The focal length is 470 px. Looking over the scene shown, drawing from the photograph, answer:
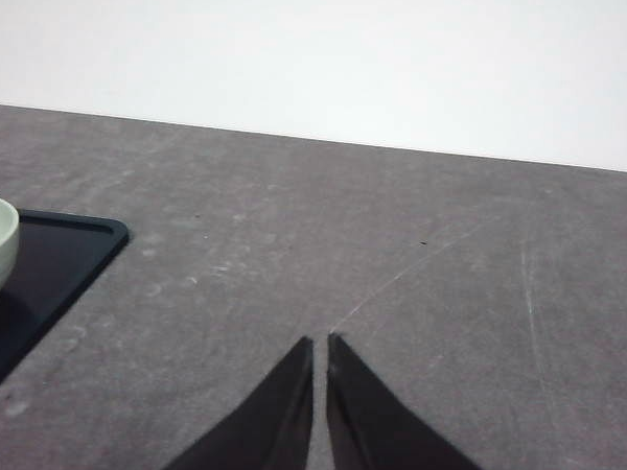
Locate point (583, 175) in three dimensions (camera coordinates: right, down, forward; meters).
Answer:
(0.386, -0.084, 0.676)

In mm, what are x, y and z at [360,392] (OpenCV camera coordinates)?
(9, 31, 92)

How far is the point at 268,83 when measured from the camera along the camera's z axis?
708mm

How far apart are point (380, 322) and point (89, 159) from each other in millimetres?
433

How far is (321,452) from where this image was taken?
252mm

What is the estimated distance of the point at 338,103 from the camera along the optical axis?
27.91 inches

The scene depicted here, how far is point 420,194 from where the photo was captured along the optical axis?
0.57m

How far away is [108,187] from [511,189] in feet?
1.59

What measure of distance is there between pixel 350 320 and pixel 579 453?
0.528 ft

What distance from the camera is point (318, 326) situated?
1.122ft

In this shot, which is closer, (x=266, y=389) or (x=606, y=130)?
(x=266, y=389)

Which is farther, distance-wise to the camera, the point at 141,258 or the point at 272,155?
the point at 272,155

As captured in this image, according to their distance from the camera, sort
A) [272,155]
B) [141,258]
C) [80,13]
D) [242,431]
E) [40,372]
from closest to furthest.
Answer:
[242,431], [40,372], [141,258], [272,155], [80,13]

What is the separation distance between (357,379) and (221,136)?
0.65 metres

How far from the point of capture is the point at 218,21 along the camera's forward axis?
67.7 cm

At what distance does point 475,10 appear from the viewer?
631 millimetres

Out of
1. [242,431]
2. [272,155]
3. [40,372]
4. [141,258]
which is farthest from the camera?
[272,155]

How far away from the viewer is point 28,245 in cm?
40.0

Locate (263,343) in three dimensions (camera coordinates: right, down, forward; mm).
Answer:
(-34, 74, 322)

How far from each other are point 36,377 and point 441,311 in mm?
279

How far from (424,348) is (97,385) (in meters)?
0.21

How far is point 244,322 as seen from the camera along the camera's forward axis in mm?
339

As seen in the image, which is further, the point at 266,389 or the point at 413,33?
the point at 413,33
